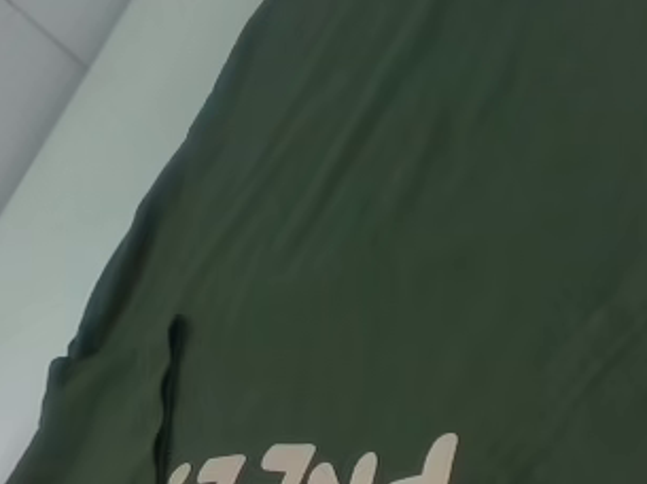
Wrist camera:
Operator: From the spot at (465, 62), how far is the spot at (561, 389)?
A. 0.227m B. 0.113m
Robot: A
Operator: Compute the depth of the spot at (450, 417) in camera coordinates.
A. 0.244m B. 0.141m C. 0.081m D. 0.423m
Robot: D
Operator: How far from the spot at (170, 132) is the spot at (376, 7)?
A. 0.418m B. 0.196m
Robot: B
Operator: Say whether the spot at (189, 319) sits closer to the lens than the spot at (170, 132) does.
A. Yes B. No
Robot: A
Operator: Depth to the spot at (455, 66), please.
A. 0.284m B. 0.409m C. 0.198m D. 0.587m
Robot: D
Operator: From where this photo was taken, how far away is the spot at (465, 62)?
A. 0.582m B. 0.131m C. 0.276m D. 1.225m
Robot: A
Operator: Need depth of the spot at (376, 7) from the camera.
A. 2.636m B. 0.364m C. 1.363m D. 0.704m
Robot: D
